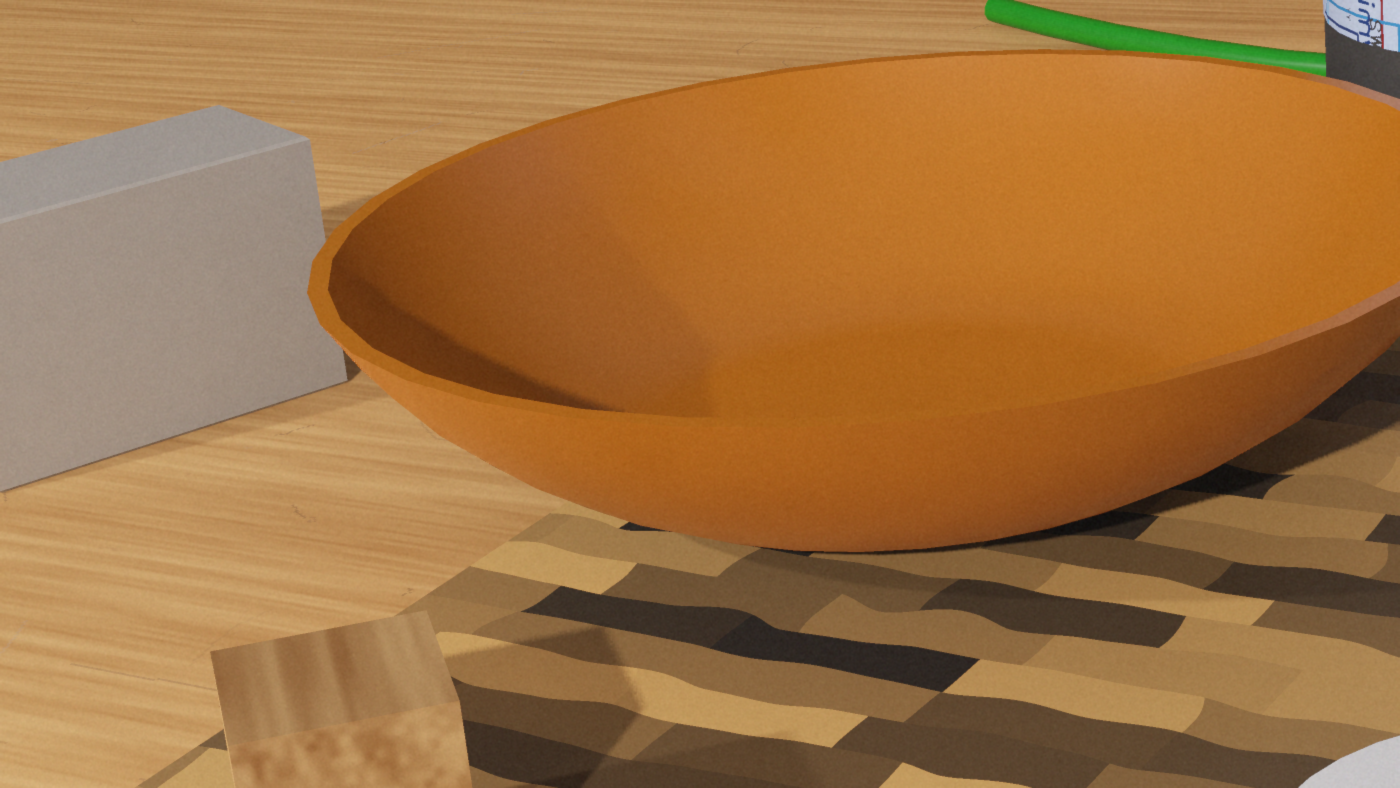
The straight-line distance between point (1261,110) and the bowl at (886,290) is 6.8 centimetres.
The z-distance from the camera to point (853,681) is 38.7 centimetres.
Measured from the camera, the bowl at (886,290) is 50.6 centimetres away.
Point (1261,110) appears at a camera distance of 49.3 centimetres.
